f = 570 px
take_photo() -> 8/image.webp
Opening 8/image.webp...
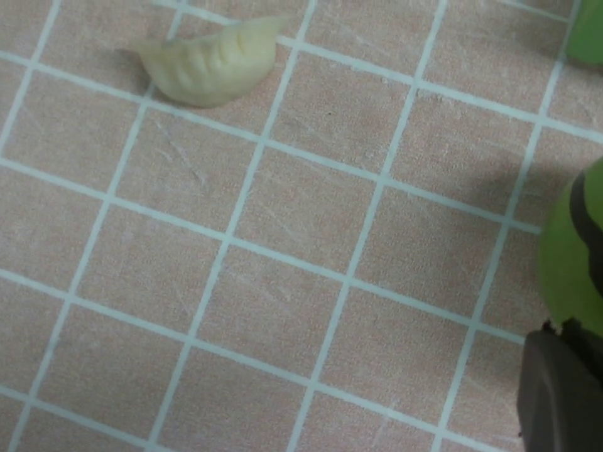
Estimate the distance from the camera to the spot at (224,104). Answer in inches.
9.1 inches, roughly.
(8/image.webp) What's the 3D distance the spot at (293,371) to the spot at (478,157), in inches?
That's roughly 4.3 inches.
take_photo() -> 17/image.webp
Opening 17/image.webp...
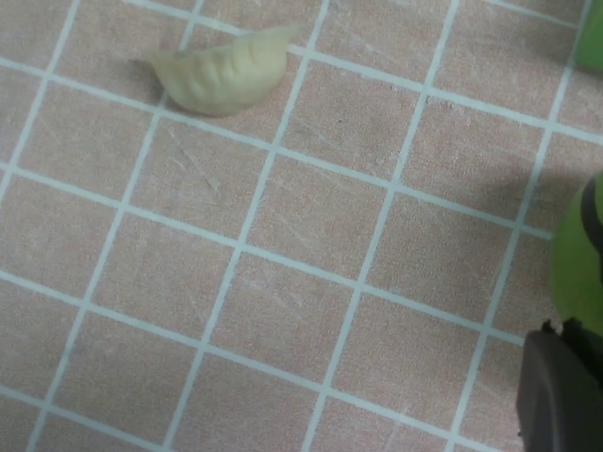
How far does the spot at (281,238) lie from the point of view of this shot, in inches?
It's 8.9 inches away.
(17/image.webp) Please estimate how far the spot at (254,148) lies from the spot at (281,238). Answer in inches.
The distance is about 1.5 inches.
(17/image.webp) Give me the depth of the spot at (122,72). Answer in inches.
Roughly 9.5 inches.
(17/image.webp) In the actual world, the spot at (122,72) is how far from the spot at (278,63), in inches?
Around 2.7 inches.
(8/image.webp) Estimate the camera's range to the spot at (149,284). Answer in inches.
8.9 inches from the camera.
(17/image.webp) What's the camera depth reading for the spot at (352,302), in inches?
Looks like 8.6 inches.
